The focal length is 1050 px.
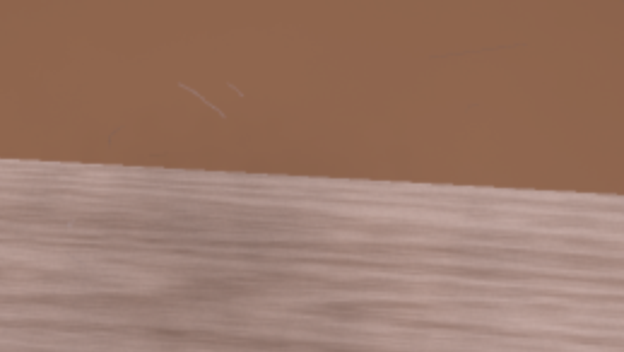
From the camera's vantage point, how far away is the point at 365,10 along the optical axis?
0.26m

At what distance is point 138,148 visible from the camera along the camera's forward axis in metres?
0.25

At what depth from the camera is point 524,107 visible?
25.1 centimetres

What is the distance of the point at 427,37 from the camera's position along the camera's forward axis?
0.26 meters

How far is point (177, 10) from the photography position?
0.867ft

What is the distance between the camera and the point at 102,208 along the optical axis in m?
0.24

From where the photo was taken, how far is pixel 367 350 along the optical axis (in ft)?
0.73

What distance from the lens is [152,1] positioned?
10.46 inches
